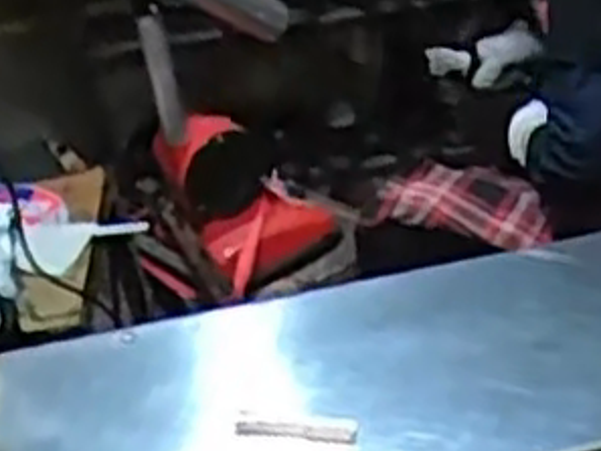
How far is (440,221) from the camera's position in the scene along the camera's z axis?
169.1 centimetres

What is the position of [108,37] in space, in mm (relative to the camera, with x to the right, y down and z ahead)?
(-392, -386, 2671)

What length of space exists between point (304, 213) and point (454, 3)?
742 mm

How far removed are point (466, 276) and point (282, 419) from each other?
218 millimetres

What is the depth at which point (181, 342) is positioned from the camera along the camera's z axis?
3.316 ft

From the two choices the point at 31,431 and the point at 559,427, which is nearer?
the point at 559,427

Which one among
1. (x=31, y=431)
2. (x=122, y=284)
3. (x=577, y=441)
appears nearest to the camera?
(x=577, y=441)

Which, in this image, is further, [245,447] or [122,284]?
[122,284]

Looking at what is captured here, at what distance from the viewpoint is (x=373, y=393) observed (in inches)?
35.65

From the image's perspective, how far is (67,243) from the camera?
1.706 meters

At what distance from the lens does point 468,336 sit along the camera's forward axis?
37.24 inches

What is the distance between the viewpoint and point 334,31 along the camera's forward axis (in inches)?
102.16

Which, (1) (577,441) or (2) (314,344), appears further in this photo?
(2) (314,344)

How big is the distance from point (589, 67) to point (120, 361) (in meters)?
0.710

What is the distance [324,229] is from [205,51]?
2.285ft

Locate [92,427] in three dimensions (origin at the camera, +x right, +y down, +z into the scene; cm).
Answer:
(-14.4, 14.0, 93.1)

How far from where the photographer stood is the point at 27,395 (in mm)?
960

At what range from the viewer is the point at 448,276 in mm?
1038

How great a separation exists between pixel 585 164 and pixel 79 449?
795mm

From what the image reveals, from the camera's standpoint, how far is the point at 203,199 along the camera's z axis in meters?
2.005

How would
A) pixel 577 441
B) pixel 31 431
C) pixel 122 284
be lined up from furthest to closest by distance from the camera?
1. pixel 122 284
2. pixel 31 431
3. pixel 577 441

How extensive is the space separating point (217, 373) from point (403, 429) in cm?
14.7

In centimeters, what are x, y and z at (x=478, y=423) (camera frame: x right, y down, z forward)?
(11.7, 12.9, 85.2)
